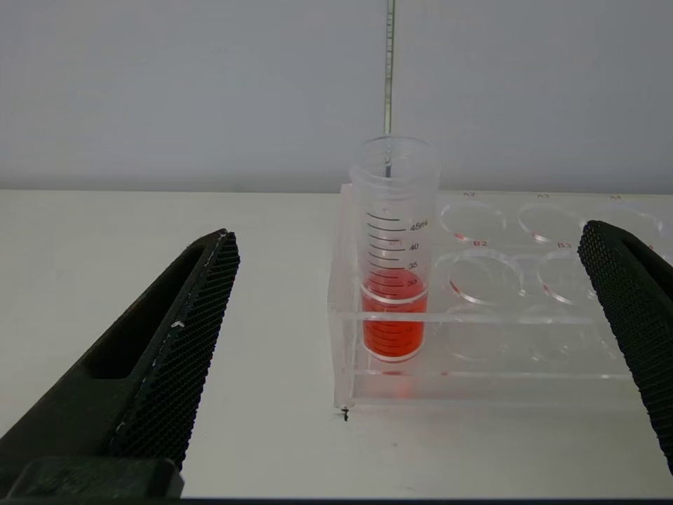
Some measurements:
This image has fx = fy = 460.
Point column 13, row 188 is more remote from the camera than point column 288, row 256 by 8.1cm.
Between point column 366, row 74 and point column 451, row 475, the one lying at greater depth is point column 366, row 74.
The distance between the camera and point column 574, row 275 comes out to 26.1cm.
The camera sees point column 292, row 306 at a depth of 26.5cm.
Seen from the camera, point column 119, row 360 lies at a depth of 8.7cm.
